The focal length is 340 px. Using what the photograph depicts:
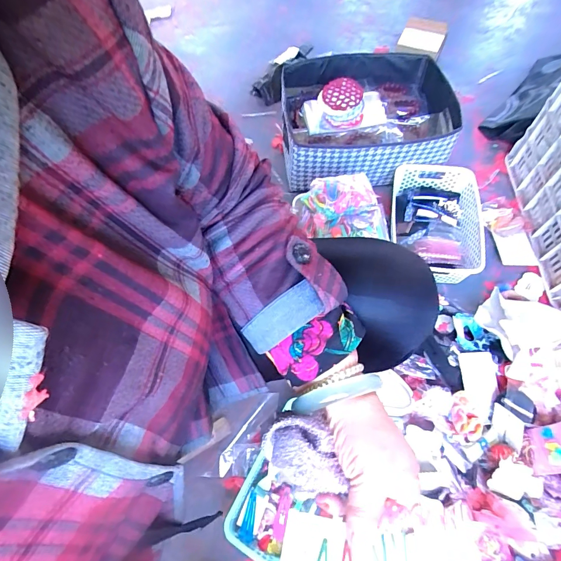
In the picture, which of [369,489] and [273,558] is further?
[273,558]

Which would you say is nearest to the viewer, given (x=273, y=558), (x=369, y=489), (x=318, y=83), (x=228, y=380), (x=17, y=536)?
(x=17, y=536)

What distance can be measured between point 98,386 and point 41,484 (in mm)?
48

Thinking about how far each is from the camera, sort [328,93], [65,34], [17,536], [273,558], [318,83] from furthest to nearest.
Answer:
[318,83], [328,93], [273,558], [17,536], [65,34]

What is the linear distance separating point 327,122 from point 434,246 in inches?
16.37

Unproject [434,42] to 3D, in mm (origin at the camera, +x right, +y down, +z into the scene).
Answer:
(481, -744, 1064)

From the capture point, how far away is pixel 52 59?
130mm

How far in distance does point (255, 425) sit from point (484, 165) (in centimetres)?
91.7

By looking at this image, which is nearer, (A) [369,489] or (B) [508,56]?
(A) [369,489]

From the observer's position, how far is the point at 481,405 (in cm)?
66.6

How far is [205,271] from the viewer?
264 millimetres

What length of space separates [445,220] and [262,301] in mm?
709

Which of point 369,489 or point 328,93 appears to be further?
point 328,93

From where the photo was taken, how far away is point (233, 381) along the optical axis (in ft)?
1.239

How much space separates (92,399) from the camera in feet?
0.551

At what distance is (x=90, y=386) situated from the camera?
0.167m

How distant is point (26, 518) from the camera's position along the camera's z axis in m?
0.157

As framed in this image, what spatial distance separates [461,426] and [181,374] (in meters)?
0.611

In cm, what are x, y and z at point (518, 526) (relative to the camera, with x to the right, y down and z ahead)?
(37.6, 38.9, 53.7)

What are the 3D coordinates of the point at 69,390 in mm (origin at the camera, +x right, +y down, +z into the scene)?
(-96, 50, 155)

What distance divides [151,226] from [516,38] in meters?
1.582

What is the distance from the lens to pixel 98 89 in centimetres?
14.1

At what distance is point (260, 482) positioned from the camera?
2.083 ft
